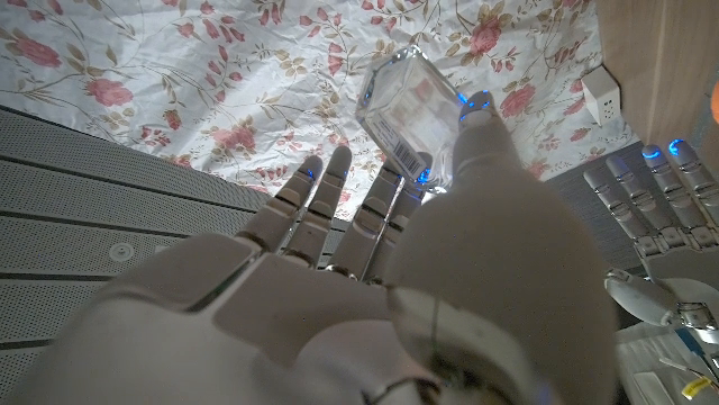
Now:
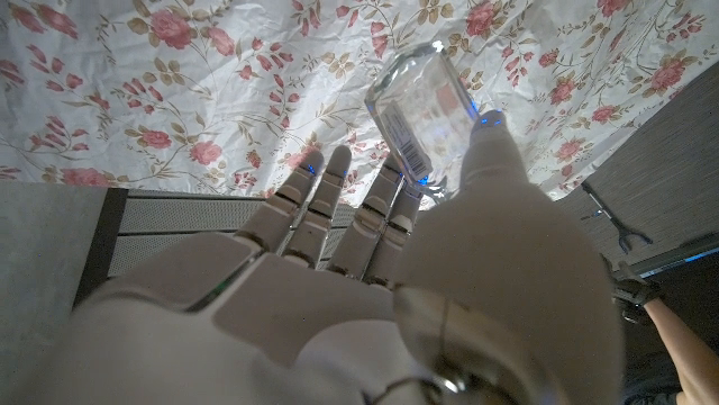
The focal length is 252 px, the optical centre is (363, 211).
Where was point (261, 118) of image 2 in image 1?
[192, 81]
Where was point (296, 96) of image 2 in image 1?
[238, 75]
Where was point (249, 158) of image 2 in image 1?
[167, 116]
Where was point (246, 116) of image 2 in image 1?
[175, 73]
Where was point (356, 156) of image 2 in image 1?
[289, 154]
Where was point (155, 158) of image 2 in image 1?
[30, 73]
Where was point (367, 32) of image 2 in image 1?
[325, 48]
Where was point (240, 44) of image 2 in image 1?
[187, 1]
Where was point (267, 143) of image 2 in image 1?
[194, 109]
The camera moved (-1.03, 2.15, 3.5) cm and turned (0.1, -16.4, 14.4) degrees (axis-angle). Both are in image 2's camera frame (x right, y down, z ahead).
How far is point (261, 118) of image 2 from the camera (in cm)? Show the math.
Match in image 1: (192, 81)
Lens distortion: small, but non-square pixels can throw off triangulation
Depth ~ 51.6 cm
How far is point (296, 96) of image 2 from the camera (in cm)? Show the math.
Match in image 1: (238, 75)
Lens distortion: small, but non-square pixels can throw off triangulation
Depth ~ 48.0 cm
